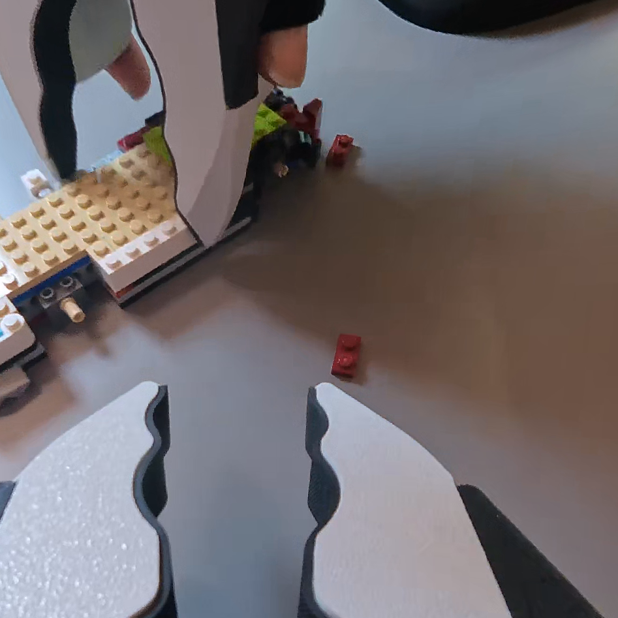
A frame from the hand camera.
Query: depth check: the point at column 604, row 495 vs the point at column 124, row 42, which is farther
(A) the point at column 124, row 42 (B) the point at column 604, row 495
Result: (A) the point at column 124, row 42
Query: For this image, determine the depth of the point at column 143, row 233.
(A) 13cm (B) 29cm (C) 42cm (D) 20cm
Result: (D) 20cm
Query: dist the point at column 35, row 426 to the point at column 421, row 194?
(A) 10cm (B) 3cm (C) 18cm (D) 6cm
Result: (C) 18cm
